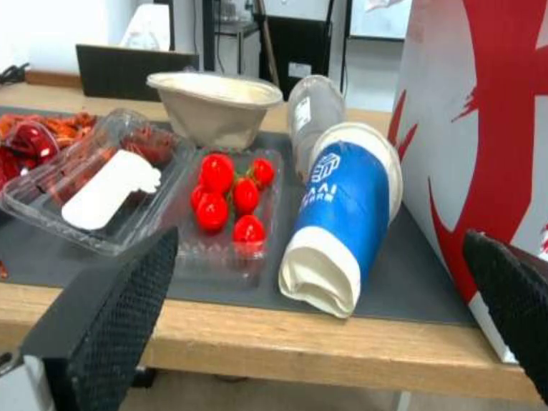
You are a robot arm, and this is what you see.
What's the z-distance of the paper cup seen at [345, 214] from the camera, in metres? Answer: Close to 0.258 metres.
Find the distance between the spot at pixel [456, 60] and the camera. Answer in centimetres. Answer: It's 27.7 centimetres away.
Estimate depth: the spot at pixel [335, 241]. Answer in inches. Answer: Around 9.6 inches.
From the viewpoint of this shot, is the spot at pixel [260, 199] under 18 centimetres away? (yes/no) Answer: no
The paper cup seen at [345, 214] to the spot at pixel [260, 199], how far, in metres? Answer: Best guess: 0.155 metres.
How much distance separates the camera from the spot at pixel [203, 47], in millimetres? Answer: It's roughly 1401 millimetres from the lens.
